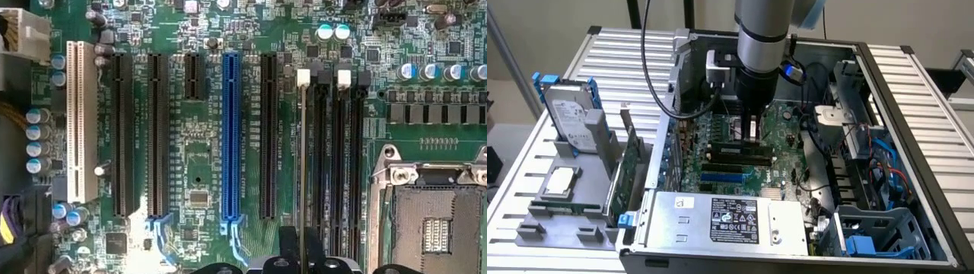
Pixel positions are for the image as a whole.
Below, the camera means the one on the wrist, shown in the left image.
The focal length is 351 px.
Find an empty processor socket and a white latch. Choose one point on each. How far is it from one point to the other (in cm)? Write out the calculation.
Empty processor socket: pixel (438, 224), depth ≈ 19.7 cm
White latch: pixel (303, 77), depth ≈ 17.9 cm
Gap across the image ≈ 11.2 cm
Depth gap = 19.7 - 17.9 = 1.8 cm
Total distance = √(gap across the image² + depth gap²) = √(11.2² + 1.8²) = 11.3 cm
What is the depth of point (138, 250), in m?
0.200
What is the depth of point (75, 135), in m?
0.184
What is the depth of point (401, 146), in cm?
19.7
